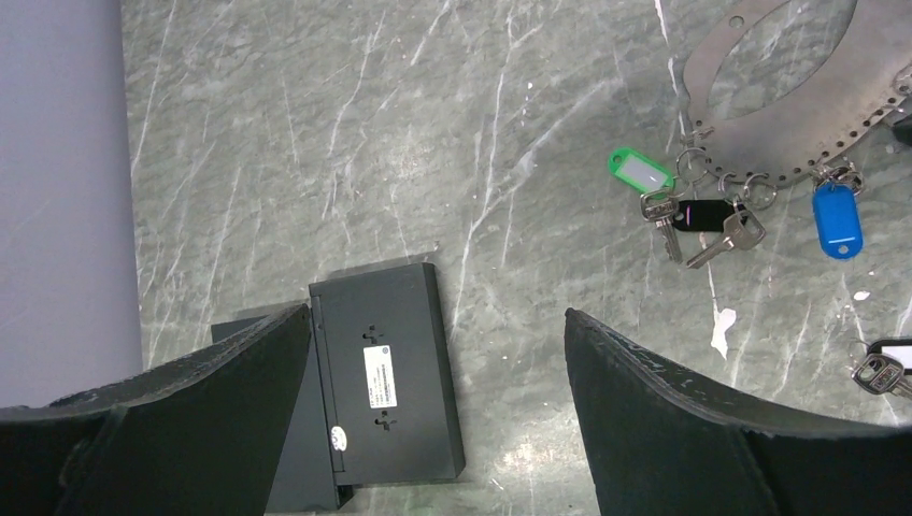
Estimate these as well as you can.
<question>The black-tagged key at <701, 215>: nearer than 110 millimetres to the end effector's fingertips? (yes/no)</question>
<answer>No</answer>
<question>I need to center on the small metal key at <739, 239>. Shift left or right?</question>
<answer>Right</answer>
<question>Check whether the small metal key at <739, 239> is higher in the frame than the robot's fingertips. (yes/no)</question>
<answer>Yes</answer>
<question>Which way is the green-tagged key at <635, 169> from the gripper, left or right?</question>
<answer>Right</answer>
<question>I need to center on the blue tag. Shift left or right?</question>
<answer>Right</answer>
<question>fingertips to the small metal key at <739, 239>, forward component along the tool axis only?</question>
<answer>130 millimetres</answer>
